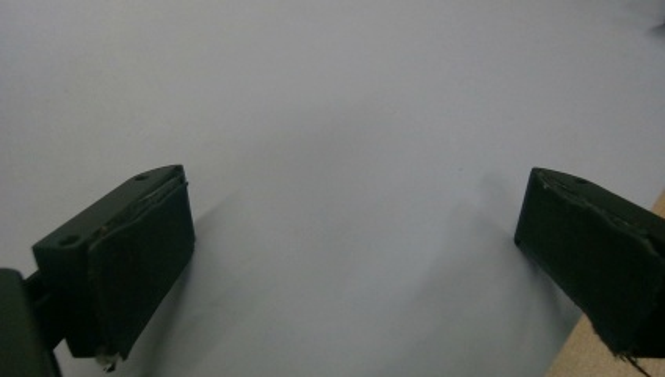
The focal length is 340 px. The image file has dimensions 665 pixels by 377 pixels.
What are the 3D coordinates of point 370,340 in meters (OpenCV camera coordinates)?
(0.009, 0.037, 0.084)

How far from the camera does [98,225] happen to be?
60 mm

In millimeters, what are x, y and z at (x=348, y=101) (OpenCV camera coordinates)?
(6, -33, 130)

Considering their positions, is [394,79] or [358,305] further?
[394,79]

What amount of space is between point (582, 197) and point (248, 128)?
0.322 feet

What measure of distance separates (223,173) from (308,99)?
43mm

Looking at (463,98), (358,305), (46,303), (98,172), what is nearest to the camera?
(46,303)

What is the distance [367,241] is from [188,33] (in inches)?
4.81

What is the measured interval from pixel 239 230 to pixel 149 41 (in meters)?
0.103

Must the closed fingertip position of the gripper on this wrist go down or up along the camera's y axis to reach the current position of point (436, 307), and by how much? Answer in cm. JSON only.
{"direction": "down", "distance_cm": 2.9}

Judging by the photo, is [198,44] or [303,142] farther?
[198,44]

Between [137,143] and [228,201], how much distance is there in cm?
4.1

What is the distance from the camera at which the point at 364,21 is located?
0.158 meters

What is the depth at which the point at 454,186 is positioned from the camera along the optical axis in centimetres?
11.0

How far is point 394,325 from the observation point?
0.086 meters

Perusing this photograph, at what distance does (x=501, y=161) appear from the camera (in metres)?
0.117

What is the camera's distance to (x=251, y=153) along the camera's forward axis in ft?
0.375

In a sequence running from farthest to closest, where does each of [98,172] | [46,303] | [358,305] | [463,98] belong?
[463,98] > [98,172] > [358,305] > [46,303]

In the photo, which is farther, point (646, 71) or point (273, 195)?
point (646, 71)

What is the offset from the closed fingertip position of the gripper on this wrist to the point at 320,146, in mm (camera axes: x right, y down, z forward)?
(-14, -16, 5)

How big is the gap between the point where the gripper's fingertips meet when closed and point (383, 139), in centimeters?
2.3

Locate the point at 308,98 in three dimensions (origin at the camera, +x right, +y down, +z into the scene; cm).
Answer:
(-0.9, -3.4, 12.9)

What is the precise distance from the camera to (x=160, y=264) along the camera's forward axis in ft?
0.244

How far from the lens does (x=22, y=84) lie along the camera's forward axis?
0.425 ft

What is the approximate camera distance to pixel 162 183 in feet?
0.258

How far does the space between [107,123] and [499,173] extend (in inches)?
5.40

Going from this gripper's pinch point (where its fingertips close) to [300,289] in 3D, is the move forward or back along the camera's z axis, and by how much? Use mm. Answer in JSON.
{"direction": "back", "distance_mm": 21}
